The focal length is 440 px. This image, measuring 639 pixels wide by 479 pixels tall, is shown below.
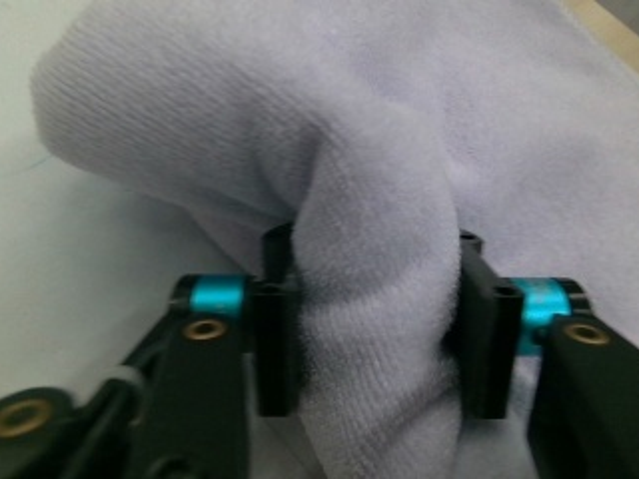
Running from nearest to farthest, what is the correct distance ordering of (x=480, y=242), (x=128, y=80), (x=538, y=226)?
(x=128, y=80) < (x=480, y=242) < (x=538, y=226)

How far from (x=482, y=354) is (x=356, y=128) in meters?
0.045

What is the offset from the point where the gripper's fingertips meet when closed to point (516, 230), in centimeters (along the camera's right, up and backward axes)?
(4.3, 1.0, -0.4)

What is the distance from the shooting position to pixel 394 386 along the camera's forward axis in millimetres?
76

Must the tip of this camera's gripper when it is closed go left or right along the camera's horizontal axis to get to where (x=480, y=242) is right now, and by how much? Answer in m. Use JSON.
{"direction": "right", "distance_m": 0.024}

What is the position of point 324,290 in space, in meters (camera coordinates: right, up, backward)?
(0.001, -0.009, -0.077)

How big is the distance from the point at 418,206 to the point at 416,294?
0.052 feet

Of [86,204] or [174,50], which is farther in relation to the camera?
[86,204]

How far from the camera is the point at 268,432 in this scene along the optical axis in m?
0.089

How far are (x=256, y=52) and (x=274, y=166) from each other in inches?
0.74

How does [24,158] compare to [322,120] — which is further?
[24,158]

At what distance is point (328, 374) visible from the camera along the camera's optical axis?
0.252ft

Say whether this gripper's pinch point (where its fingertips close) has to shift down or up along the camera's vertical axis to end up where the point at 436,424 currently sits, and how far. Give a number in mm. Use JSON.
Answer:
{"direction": "down", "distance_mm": 27}

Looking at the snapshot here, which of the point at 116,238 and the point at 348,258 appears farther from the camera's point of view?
the point at 116,238

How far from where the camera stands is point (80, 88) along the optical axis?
6.8 cm

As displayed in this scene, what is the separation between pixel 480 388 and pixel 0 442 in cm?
7.0

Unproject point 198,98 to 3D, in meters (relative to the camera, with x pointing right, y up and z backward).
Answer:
(-0.019, 0.023, -0.070)

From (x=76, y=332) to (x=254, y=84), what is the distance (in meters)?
0.068

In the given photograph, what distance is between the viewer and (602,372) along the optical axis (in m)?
0.061

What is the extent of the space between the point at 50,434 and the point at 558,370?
2.73 inches

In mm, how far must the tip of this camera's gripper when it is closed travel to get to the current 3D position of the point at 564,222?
63

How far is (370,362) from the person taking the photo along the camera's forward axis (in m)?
0.076

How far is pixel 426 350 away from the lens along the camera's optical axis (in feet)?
0.261

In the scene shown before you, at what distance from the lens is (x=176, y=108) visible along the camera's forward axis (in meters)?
0.070

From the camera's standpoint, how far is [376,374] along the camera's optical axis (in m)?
0.076

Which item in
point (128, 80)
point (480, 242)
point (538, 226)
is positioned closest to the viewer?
point (128, 80)

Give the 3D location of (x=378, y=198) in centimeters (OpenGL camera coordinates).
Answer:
(1.0, 0.7, -7.5)
